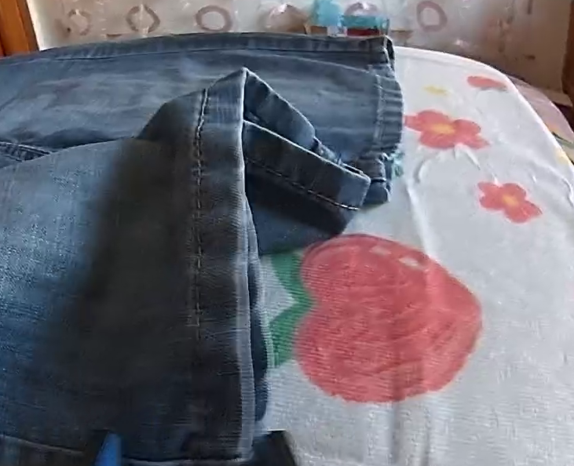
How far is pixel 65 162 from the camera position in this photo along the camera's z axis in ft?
0.493

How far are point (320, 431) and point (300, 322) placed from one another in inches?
1.74

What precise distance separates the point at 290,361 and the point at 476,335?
0.228ft

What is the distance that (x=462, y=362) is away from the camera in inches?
6.13

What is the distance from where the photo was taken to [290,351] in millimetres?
158

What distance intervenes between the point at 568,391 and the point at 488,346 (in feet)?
0.115

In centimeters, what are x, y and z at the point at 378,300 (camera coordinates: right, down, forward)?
(3.4, 2.4, 17.8)

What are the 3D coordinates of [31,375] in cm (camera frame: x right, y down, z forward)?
(-7.4, 4.0, 12.3)

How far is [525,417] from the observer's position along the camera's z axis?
0.138 meters

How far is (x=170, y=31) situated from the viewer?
6.481 ft

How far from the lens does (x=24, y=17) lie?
73.95 inches

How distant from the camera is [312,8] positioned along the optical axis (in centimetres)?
185.4

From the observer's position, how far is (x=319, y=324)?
0.551 ft

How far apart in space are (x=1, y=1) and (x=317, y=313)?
225.3 cm

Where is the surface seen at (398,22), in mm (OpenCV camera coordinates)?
(475, -852, 1811)

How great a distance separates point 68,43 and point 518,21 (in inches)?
77.29

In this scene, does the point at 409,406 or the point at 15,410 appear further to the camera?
the point at 409,406

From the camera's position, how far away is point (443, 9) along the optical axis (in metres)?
1.735

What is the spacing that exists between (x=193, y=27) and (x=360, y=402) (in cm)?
208.4

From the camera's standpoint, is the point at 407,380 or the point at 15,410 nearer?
the point at 15,410

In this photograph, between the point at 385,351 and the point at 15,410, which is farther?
the point at 385,351
